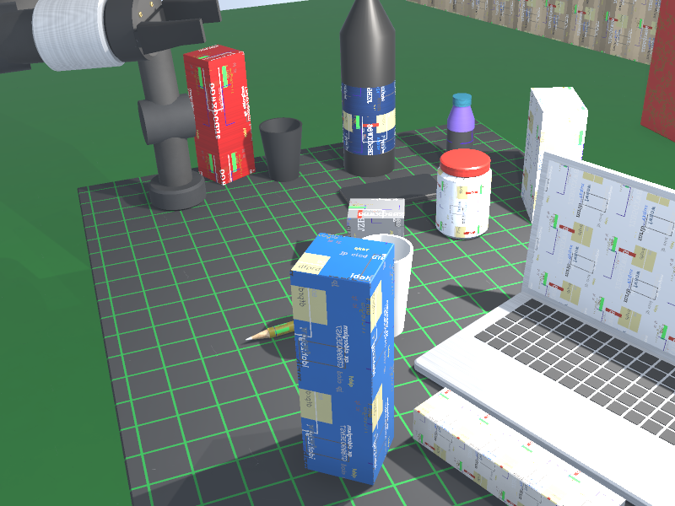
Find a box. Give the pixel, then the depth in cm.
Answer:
[345, 354], 67.1 cm

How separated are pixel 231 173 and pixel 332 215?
0.706 feet

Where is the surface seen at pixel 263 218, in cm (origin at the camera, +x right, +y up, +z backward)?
(-11.3, 5.2, -121.0)

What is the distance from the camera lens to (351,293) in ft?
2.089

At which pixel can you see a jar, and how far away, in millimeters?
(463, 193), 1091 millimeters

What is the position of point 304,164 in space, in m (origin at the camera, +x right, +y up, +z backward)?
(-0.058, 0.156, -1.383)

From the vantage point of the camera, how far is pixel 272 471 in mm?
761

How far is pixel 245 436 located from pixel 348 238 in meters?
0.251

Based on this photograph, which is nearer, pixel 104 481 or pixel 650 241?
pixel 650 241

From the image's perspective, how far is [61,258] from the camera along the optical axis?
8.243 feet

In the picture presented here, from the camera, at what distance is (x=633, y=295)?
87.6cm

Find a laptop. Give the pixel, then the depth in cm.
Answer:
[584,333], 91.2 cm

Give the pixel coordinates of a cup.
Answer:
(282, 148)

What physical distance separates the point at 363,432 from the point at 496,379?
203 mm

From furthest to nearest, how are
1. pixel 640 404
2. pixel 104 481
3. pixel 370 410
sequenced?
pixel 104 481, pixel 640 404, pixel 370 410

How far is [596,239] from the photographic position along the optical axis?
891 mm

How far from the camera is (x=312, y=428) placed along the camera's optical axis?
73.0 cm

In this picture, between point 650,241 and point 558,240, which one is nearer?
point 650,241

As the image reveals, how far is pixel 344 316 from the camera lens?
65.1 centimetres

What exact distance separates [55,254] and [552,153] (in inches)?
78.82

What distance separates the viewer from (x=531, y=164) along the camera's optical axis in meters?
1.157
